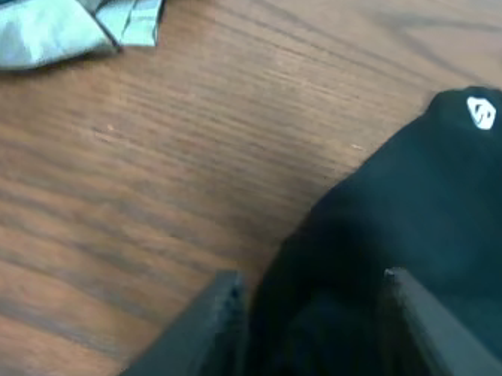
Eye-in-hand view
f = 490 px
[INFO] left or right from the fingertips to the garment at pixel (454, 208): Right
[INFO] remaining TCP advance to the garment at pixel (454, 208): 12.1 centimetres
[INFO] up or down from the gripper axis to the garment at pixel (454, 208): Down
